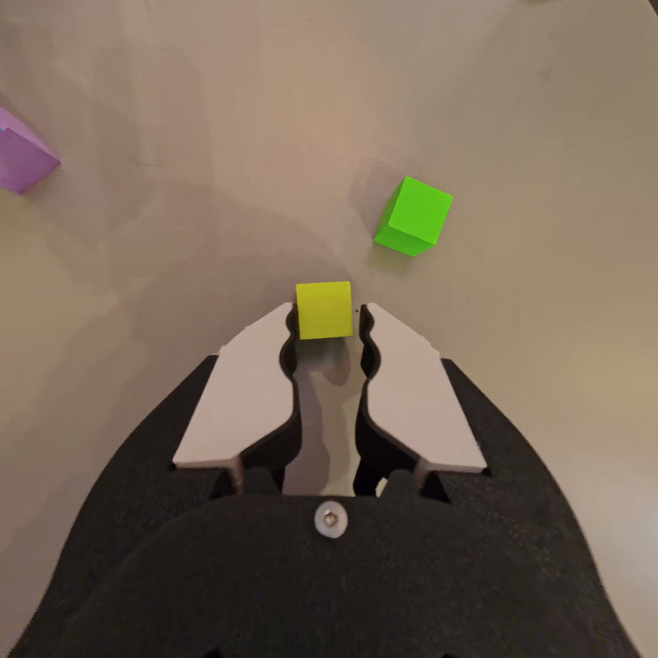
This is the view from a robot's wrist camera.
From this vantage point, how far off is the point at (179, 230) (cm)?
14.2cm
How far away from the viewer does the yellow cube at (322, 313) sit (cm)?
12.7cm
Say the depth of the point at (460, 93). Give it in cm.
15.8cm
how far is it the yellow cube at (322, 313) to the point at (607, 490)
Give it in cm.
22.0cm
